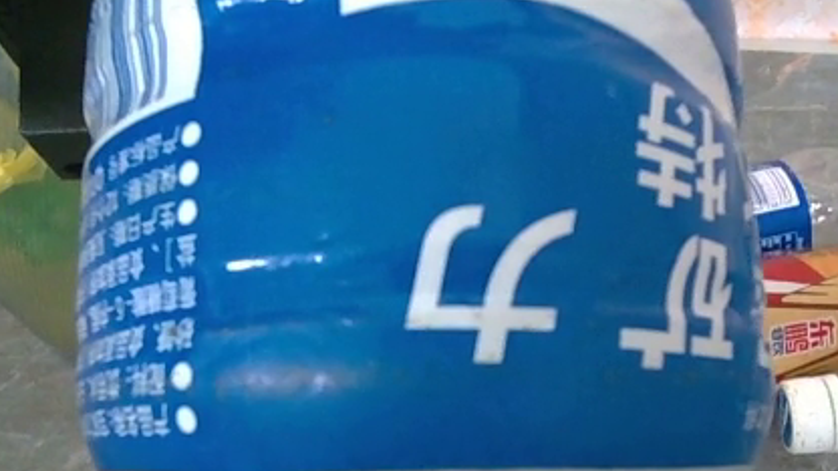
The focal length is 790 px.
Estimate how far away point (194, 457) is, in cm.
6.1
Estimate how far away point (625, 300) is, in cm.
6.2
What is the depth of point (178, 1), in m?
0.06
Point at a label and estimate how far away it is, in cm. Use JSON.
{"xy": [411, 220], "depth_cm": 5.7}
